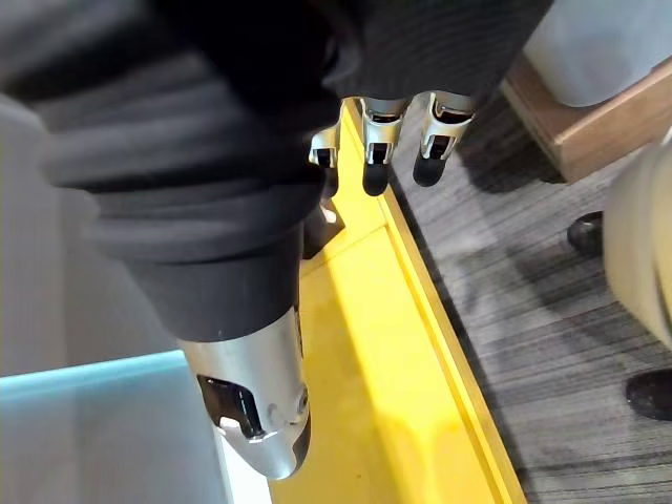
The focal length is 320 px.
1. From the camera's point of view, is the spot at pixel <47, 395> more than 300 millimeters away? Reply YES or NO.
YES
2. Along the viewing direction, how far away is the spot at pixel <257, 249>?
Looks like 6.1 centimeters.
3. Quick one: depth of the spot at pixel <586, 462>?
Its depth is about 49.0 centimeters.
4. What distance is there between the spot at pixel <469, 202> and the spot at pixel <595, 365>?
roughly 34.4 centimeters
